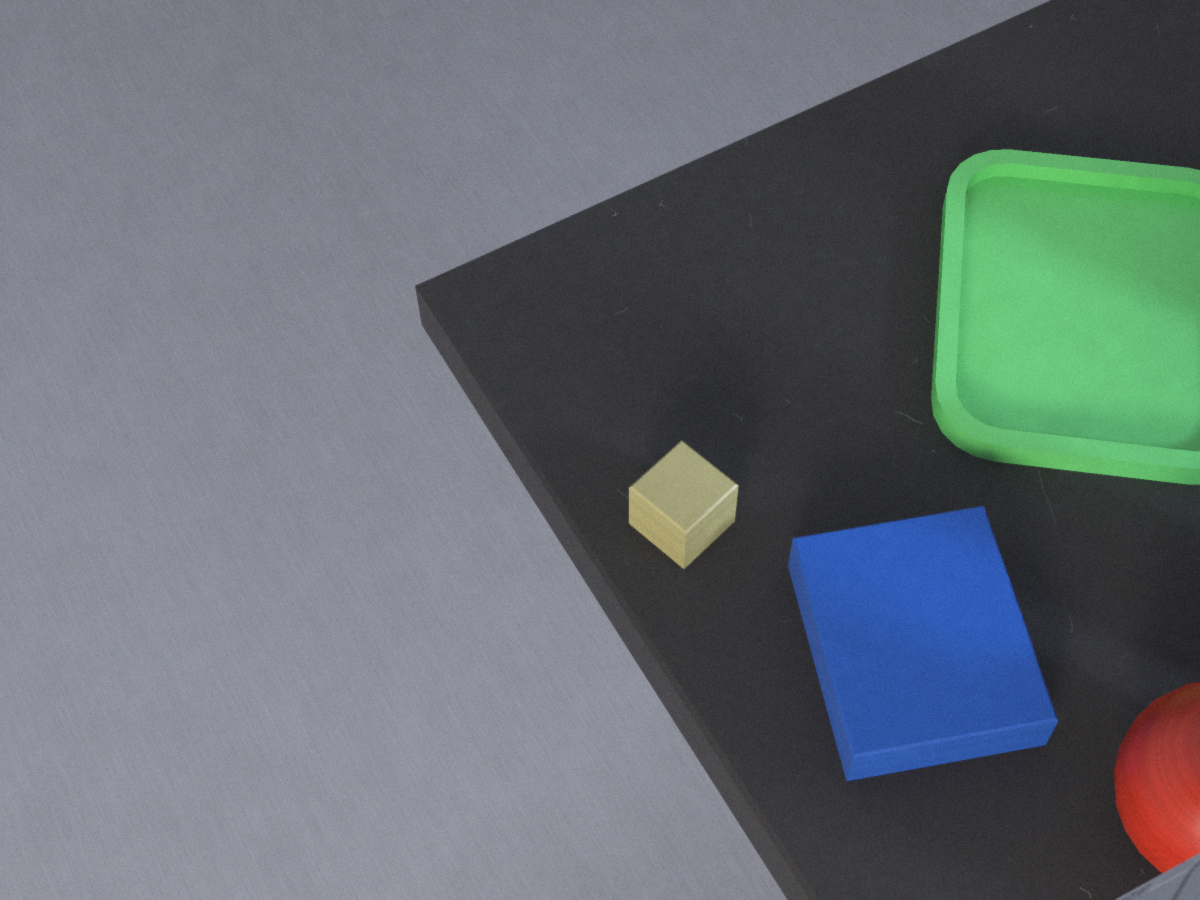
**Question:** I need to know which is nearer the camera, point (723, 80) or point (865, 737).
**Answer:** point (865, 737)

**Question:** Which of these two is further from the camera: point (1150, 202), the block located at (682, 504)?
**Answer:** point (1150, 202)

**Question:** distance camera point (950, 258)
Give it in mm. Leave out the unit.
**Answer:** 661

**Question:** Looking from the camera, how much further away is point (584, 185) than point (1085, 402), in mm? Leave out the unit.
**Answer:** 1216

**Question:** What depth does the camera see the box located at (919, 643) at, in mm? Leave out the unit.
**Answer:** 564

